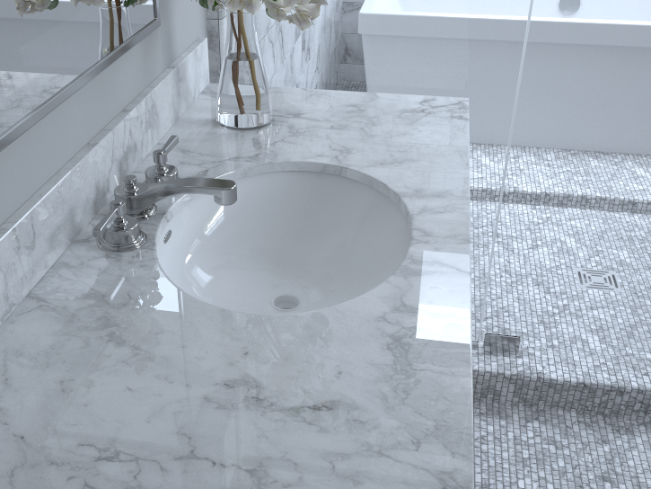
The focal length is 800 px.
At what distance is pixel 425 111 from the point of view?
179 cm

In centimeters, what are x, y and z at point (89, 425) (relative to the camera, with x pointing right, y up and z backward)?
(-27, -20, -88)

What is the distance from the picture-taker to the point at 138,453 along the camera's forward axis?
84cm

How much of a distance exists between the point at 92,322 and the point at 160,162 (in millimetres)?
423

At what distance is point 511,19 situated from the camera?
4.81 metres

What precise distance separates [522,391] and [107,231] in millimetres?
1420

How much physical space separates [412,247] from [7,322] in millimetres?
608

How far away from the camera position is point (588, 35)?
184 inches

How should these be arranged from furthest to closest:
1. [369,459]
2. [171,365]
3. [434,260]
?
[434,260] → [171,365] → [369,459]

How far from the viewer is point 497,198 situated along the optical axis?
4557 millimetres

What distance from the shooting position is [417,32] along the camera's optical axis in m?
5.02

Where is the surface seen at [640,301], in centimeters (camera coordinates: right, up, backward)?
(150, -28, -390)

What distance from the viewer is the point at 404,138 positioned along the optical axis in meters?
1.65

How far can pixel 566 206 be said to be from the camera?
4.45 meters

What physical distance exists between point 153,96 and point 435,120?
60 centimetres

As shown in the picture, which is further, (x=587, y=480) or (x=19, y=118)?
(x=587, y=480)

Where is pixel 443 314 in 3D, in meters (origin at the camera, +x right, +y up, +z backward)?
(0.16, -0.10, -1.09)

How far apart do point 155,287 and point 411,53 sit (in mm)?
4203

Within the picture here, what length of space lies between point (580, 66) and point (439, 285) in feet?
13.0

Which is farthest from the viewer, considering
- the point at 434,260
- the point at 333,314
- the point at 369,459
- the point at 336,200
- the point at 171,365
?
the point at 336,200

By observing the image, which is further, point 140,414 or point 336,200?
point 336,200

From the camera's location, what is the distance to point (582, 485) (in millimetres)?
2005

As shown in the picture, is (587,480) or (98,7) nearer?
(98,7)
